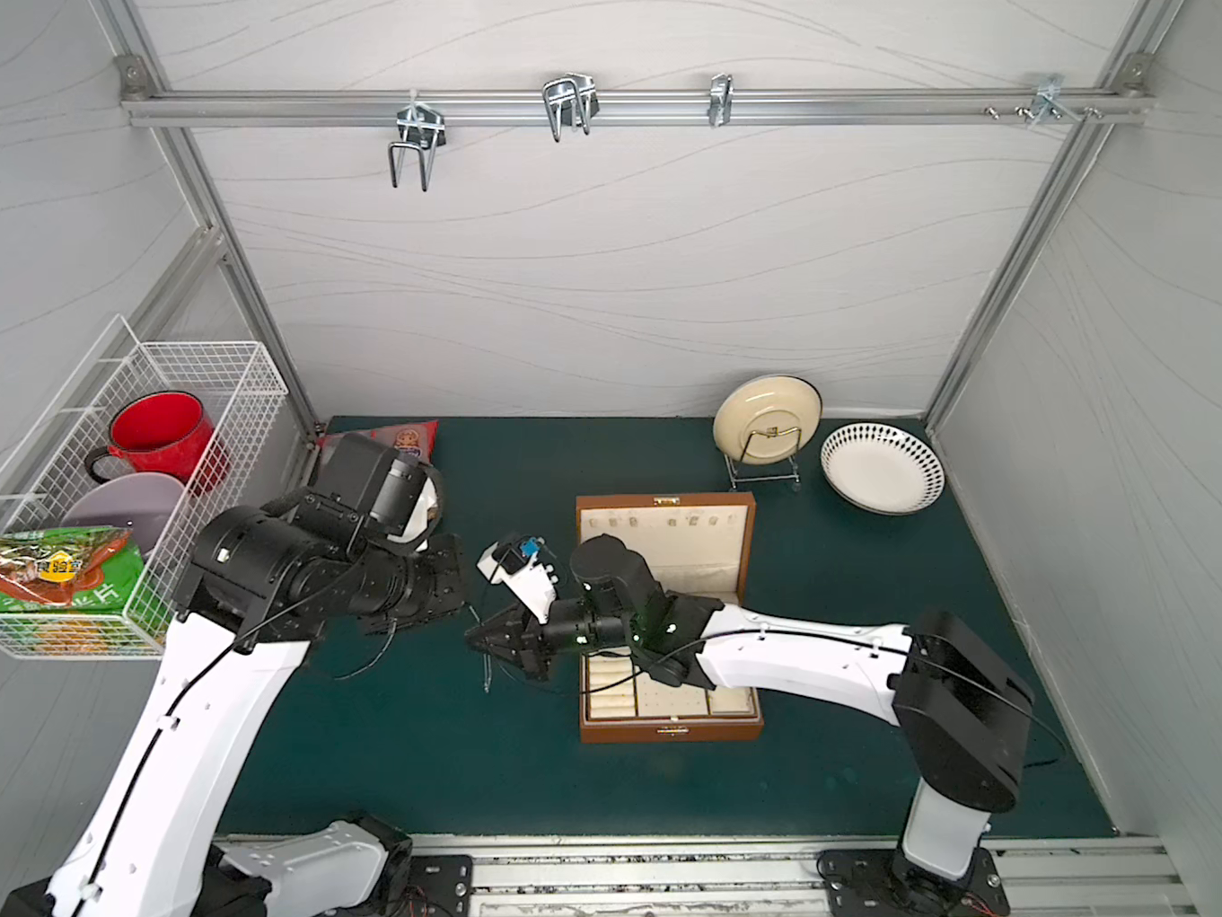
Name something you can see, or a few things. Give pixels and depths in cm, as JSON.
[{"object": "brown wooden jewelry box", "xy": [713, 540], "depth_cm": 88.9}, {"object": "cream plate on stand", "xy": [770, 419], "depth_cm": 103.2}, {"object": "red enamel mug", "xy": [170, 431], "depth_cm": 66.4}, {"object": "grey plate in basket", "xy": [137, 509], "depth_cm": 63.2}, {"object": "green snack bag", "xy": [76, 568], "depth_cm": 55.3}, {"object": "red candy bag", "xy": [417, 439], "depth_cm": 114.2}]
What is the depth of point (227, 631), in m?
0.373
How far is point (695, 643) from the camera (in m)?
0.590
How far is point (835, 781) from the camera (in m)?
0.832
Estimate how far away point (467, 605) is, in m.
0.533
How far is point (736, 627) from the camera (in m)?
0.586
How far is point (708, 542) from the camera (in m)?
0.890
